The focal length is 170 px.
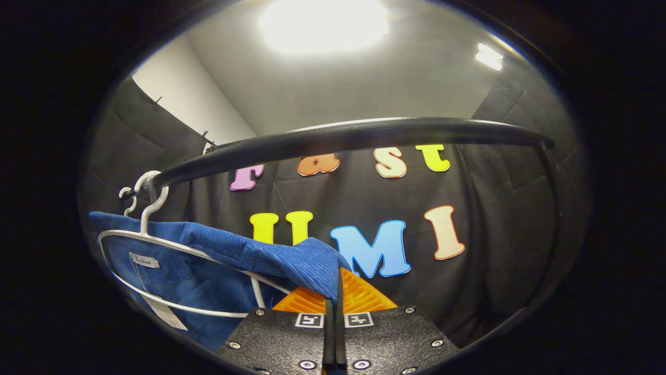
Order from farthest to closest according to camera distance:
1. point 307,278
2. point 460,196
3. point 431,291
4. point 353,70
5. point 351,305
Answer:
1. point 353,70
2. point 460,196
3. point 431,291
4. point 307,278
5. point 351,305

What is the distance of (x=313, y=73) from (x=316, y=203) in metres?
1.887

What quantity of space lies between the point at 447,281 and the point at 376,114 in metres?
2.473

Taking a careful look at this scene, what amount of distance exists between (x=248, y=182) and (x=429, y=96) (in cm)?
253.7

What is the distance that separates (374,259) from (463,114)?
9.563ft

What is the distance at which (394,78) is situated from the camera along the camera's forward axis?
1.579 metres

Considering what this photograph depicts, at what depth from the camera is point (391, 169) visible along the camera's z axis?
2.697 feet

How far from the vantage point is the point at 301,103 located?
2.020 m

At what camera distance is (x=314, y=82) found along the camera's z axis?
5.549 ft

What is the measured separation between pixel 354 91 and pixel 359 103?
236 millimetres

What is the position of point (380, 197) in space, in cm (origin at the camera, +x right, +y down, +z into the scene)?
(21.8, 3.3, 75.8)

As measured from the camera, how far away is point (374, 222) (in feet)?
2.323

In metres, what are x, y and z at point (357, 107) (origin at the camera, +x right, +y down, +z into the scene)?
(0.341, -1.378, 2.108)

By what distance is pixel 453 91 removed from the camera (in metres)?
1.498

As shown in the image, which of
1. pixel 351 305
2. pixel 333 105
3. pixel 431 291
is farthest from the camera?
pixel 333 105

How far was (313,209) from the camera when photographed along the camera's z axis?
2.511 ft

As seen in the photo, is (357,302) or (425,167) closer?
(357,302)

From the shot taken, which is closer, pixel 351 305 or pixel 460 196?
pixel 351 305

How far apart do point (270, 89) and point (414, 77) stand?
191.8cm

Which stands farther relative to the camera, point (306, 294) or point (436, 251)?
point (436, 251)

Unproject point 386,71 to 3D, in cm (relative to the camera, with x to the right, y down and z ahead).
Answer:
(65.7, -170.7, 149.8)

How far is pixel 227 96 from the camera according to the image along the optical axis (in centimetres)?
170.5

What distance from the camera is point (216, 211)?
77.6cm
